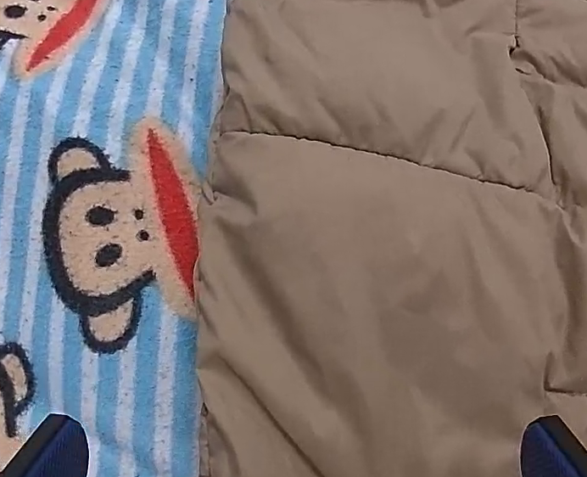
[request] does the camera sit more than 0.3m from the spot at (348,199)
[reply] no
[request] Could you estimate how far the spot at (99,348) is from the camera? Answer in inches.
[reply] 7.2in
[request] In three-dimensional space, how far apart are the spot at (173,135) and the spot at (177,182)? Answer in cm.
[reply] 2.0cm
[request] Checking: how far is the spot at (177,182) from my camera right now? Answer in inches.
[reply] 7.9in
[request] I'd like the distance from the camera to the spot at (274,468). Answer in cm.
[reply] 12.8cm
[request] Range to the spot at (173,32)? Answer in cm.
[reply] 21.8cm
